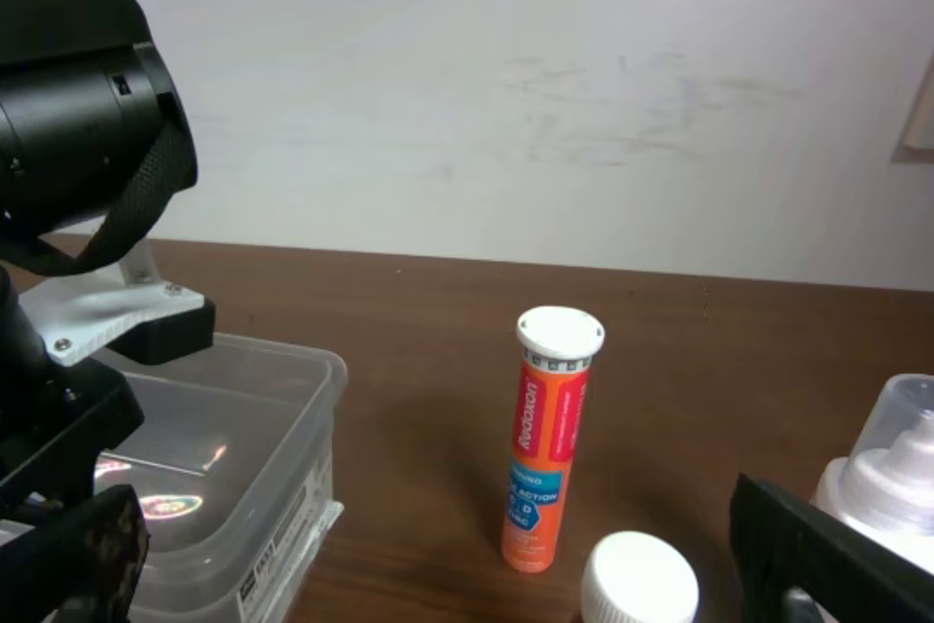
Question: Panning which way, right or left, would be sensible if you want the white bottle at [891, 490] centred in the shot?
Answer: Right.

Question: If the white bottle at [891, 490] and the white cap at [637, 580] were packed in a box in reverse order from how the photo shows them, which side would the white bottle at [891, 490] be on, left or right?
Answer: Left.

